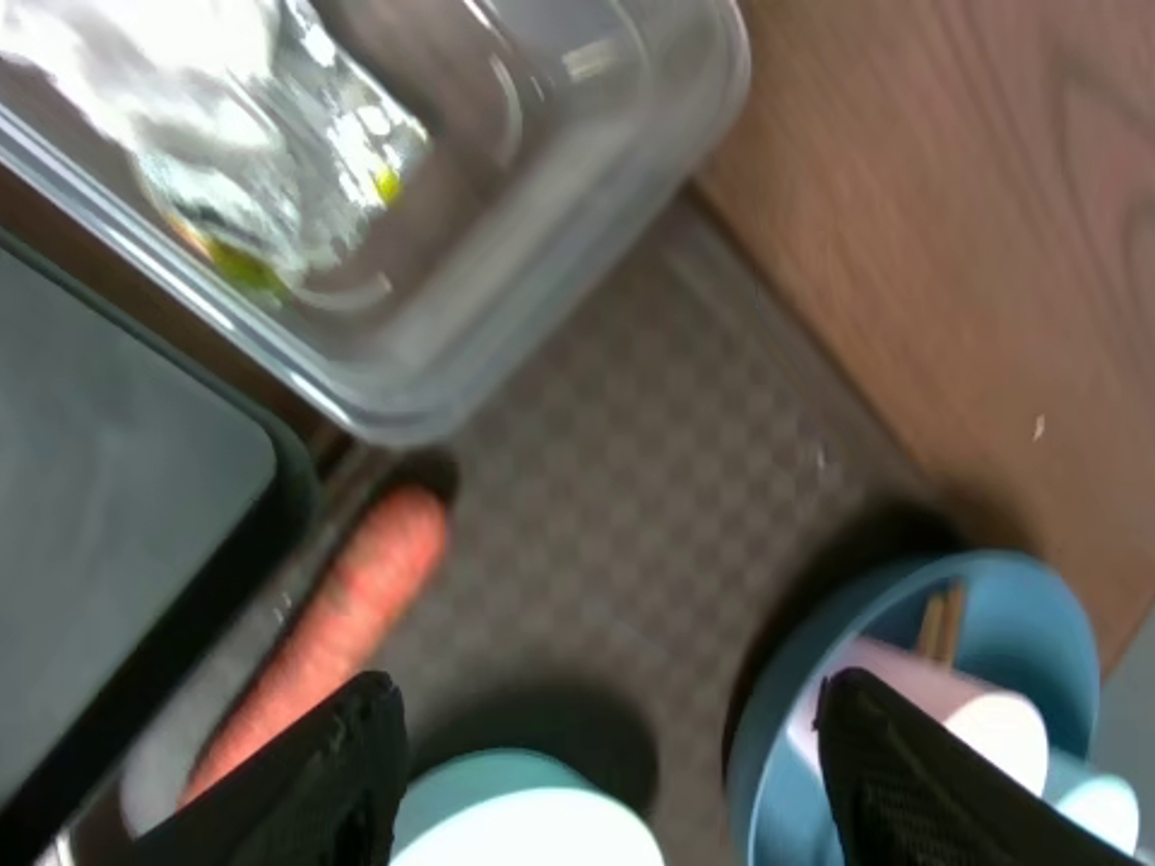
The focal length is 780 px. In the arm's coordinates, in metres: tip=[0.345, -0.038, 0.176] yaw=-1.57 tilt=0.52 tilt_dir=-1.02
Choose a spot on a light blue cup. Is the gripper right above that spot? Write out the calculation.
Light blue cup: at (1023, 638)
Going straight down, the gripper lands at: (361, 440)
Error right in the picture ≈ 0.301 m
Error up in the picture ≈ -0.116 m
Picture right, in the arm's axes = (cos(yaw), sin(yaw)) = (cos(-1.57), sin(-1.57)) = (0.001, -1.000)
Picture up, in the arm's axes = (-sin(yaw), cos(yaw)) = (1.000, 0.001)
Move = error right × picture right + error up × picture up = 0.301 × (0.001, -1.000) + (-0.116) × (1.000, 0.001) = (-0.116, -0.301) m
Goal = tip + move = (0.345, -0.038) + (-0.116, -0.301) = (0.229, -0.339) m
Length of the move = √((-0.116)² + (-0.301)²) = 0.323 m
Lined up (within 0.02 m)? 0.323 ≥ 0.02, so no
